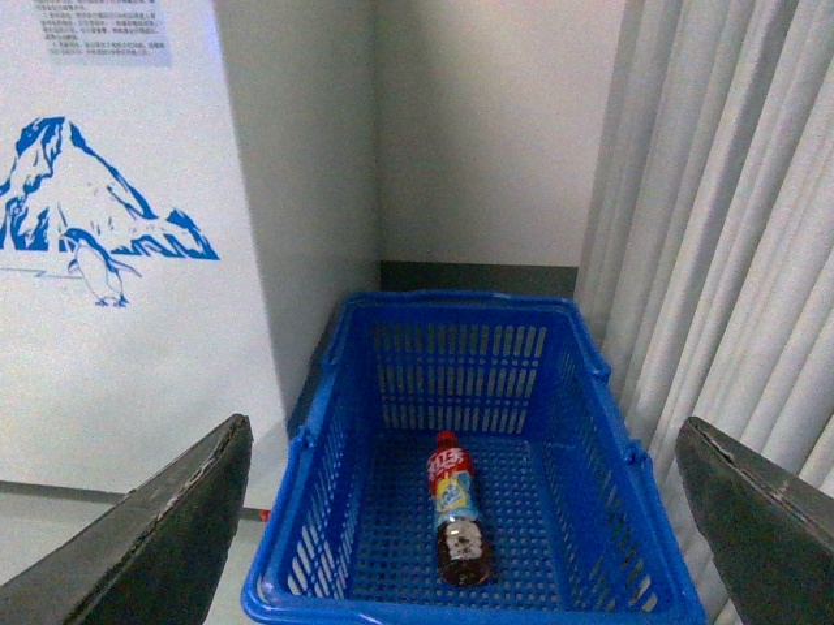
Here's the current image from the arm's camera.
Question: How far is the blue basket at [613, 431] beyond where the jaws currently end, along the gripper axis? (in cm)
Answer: That'd be 29.1 cm.

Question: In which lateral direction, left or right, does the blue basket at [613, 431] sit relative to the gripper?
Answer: Right, I think.

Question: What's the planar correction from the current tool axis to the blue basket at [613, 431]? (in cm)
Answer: You'd move 17.4 cm to the right and 26.4 cm down.

